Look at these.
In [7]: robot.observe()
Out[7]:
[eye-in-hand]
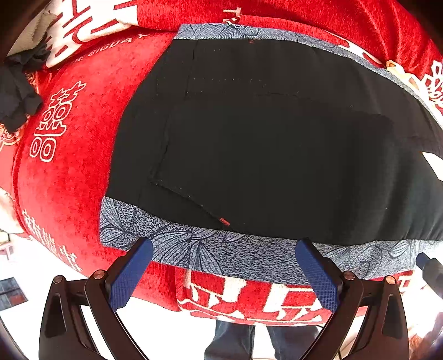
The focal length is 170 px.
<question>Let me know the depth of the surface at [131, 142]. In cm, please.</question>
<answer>20.2cm or so.</answer>
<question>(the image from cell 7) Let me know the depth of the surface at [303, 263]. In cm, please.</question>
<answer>10.0cm or so.</answer>
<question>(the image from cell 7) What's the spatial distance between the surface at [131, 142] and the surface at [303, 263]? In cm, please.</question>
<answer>My estimate is 23.3cm.</answer>
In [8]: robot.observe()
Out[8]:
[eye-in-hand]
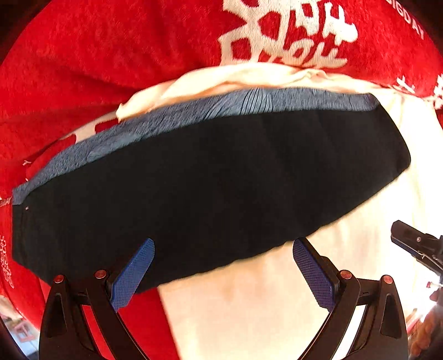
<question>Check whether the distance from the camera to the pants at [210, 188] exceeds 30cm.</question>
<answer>no</answer>
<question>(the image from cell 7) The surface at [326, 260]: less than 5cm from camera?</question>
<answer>no</answer>
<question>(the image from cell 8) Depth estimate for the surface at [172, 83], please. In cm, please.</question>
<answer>Depth: 19.4cm.</answer>
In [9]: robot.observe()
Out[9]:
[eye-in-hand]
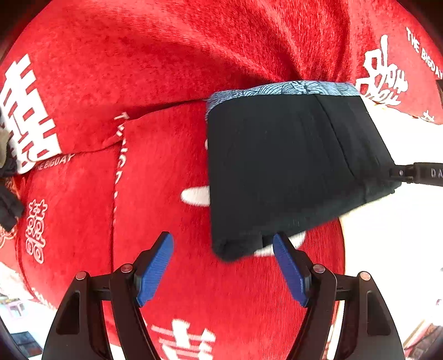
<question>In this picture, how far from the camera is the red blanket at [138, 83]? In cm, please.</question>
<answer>The red blanket at [138, 83] sits about 21.3cm away.</answer>
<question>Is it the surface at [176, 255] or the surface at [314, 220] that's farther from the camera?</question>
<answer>The surface at [176, 255] is further.</answer>
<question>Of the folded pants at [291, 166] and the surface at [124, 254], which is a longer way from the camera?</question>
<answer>The surface at [124, 254] is more distant.</answer>
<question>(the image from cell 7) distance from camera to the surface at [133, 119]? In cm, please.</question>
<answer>I'd estimate 20.6cm.</answer>
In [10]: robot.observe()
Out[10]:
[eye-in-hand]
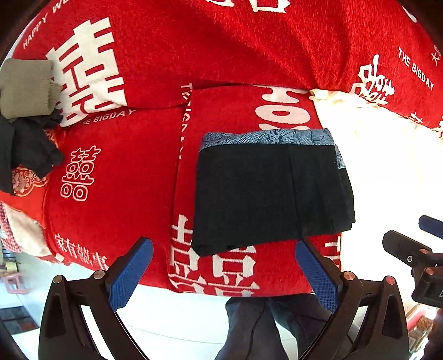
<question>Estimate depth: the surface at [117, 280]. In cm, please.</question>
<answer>Roughly 6.5cm from the viewpoint.</answer>
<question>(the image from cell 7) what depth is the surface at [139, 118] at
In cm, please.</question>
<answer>It's 20.4cm away.</answer>
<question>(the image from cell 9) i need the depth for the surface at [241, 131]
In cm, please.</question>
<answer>I'd say 19.0cm.</answer>
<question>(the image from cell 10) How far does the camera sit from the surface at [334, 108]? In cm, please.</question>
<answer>36.9cm from the camera.</answer>
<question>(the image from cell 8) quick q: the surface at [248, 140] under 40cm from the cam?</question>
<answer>yes</answer>
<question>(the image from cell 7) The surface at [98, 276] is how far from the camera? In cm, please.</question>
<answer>It's 6.4cm away.</answer>
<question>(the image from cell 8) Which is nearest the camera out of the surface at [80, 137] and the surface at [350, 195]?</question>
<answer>The surface at [350, 195] is the nearer one.</answer>
